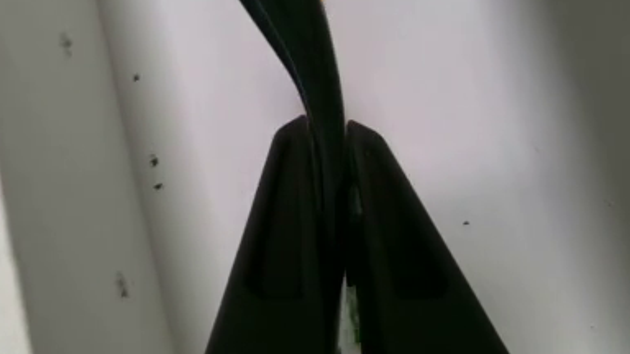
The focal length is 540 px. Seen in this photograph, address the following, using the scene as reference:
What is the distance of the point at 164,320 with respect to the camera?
259mm

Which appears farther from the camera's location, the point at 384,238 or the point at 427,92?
the point at 427,92

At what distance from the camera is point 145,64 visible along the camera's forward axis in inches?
10.68

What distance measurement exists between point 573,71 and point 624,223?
76 millimetres

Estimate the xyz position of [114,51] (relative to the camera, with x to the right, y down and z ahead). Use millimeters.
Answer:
(-107, -66, 274)

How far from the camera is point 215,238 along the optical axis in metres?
0.263

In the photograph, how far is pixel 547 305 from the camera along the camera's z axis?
254mm

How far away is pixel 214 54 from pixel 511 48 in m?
0.148

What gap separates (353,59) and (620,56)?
5.09 inches

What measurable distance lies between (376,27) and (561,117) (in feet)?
0.326

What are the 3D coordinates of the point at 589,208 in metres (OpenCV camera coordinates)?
(0.129, 0.015, 0.257)

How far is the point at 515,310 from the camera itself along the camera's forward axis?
0.254 m

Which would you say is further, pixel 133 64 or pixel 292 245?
pixel 133 64

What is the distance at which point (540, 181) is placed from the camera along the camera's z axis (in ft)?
0.847

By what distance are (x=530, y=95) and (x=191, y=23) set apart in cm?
17.3

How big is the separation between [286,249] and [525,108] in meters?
0.209

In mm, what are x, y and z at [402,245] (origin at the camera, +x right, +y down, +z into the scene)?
(14, 11, 86)

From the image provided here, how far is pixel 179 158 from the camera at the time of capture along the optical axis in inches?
10.52

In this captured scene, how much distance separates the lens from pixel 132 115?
0.271 meters

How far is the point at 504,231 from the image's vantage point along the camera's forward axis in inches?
10.09
